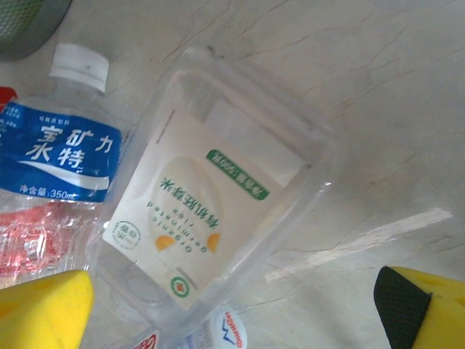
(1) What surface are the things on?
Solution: They are on a pale, marble-like surface with faint veins.
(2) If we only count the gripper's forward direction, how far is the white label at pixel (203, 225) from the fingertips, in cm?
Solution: 3.9 centimeters
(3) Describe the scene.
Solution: A clear plastic container with a printed label lies near the middle, next to a clear bottle with a blue label. Part of another labelled item shows at the bottom, and some clear and red plastic is at the left. Yellow and black gripper fingers appear at the lower corners.
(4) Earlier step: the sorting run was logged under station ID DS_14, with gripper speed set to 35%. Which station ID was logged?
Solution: The logged station ID was DS_14.
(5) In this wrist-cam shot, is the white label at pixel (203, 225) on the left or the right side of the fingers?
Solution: left
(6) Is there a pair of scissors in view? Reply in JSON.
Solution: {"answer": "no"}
